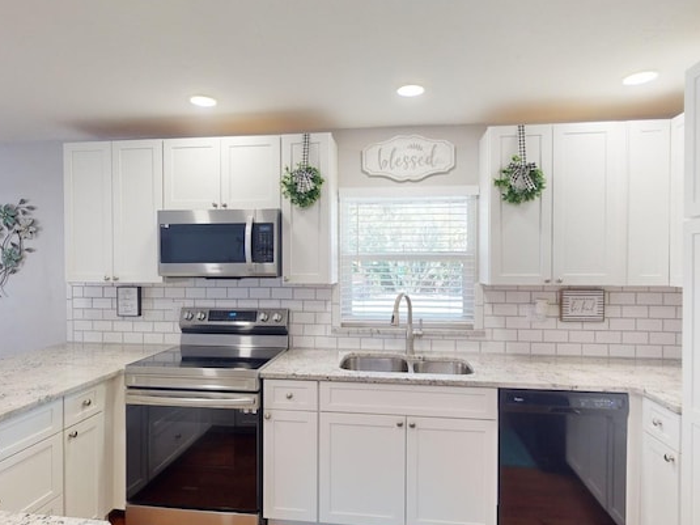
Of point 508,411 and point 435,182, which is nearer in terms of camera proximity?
point 508,411

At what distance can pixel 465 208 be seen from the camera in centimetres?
278

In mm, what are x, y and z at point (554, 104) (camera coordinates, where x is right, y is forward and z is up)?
(1192, 2396, 924)

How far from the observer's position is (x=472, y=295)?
2.76 meters

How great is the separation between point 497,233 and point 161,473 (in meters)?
2.35

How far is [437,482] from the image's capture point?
7.03 feet

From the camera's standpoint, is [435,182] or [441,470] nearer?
[441,470]

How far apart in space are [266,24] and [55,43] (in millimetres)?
922

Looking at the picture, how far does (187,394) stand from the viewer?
224 cm

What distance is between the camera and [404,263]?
284 cm

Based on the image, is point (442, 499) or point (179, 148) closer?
point (442, 499)

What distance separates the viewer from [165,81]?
2.09 m

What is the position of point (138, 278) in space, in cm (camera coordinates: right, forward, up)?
(-138, 266, -10)

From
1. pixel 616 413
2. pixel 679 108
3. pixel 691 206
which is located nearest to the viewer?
pixel 691 206

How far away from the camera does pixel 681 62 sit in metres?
1.91

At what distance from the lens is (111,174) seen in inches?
105

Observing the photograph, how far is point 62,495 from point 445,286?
2.42 m

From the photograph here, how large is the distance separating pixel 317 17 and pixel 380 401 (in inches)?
71.0

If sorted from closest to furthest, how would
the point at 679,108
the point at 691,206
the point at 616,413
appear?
the point at 691,206 → the point at 616,413 → the point at 679,108

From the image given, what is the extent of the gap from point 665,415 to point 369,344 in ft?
5.26

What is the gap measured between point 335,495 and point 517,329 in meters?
1.52

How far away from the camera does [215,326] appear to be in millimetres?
2843

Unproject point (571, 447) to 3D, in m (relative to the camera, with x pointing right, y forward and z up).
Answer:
(1.11, 2.05, -0.93)
